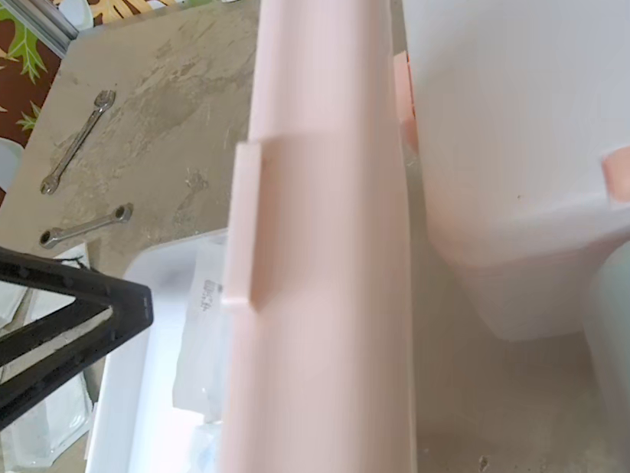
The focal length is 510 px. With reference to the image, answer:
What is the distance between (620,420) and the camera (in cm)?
17.9

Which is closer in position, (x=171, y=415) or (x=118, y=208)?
(x=171, y=415)

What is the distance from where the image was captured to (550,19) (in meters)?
0.24

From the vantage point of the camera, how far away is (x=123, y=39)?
30.00 inches

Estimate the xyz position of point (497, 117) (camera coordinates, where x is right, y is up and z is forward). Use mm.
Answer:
(80, 47, 232)

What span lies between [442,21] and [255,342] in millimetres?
240

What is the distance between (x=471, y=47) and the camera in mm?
257

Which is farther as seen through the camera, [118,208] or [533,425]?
[118,208]

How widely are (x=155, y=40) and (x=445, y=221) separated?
60.2 centimetres

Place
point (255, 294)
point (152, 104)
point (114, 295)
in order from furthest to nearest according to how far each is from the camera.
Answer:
point (152, 104) → point (114, 295) → point (255, 294)

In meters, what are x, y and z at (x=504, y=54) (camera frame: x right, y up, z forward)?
(0.087, 0.075, 0.245)

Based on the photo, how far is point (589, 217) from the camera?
0.20 metres

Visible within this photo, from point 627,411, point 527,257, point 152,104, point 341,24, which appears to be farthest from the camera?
point 152,104

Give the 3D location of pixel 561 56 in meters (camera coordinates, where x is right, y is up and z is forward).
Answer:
(0.106, 0.070, 0.231)

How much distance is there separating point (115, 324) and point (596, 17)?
234 millimetres

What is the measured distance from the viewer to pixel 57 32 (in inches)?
33.96

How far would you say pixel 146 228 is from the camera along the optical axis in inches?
22.26

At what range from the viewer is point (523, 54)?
9.48 inches

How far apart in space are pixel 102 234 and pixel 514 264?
49.4 centimetres

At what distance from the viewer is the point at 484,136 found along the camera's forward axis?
232mm

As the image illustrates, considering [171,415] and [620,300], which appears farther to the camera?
[171,415]

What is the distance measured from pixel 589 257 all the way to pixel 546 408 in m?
0.13

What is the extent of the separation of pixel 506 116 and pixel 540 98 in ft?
0.05
